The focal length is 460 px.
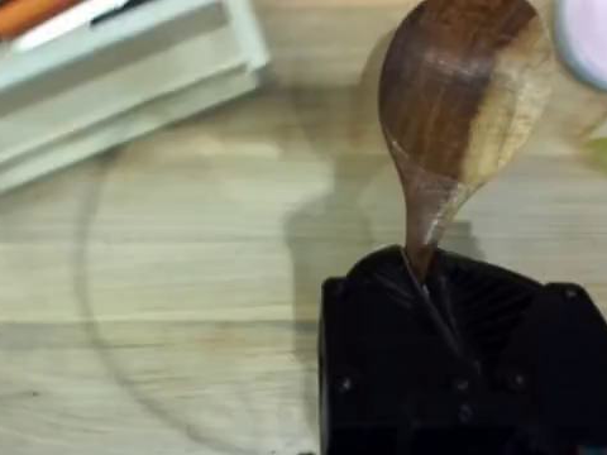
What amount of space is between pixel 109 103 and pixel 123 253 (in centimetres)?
8.2

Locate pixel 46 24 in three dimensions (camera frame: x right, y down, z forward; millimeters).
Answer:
(-134, -106, 244)

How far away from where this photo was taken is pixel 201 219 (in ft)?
0.848

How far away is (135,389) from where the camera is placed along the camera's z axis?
10.45 inches

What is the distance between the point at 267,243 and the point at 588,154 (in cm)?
18.5

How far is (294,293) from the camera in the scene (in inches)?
10.25

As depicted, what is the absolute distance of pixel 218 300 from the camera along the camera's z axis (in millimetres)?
261

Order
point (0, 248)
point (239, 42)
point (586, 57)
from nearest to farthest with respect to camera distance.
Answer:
point (239, 42)
point (586, 57)
point (0, 248)

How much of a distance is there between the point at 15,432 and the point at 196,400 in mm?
107

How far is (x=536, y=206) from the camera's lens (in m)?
0.255

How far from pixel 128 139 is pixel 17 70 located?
0.192ft

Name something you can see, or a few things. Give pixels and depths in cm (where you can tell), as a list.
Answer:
- beige box (89,87): 24.3 cm
- spoon (463,92)

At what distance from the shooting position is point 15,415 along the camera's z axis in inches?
10.54

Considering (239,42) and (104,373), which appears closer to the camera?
(239,42)

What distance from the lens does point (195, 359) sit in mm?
264

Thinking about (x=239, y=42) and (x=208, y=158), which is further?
(x=208, y=158)

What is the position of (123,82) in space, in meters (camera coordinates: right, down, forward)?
(-0.094, -0.076, 0.244)

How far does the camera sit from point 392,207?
25.7 cm
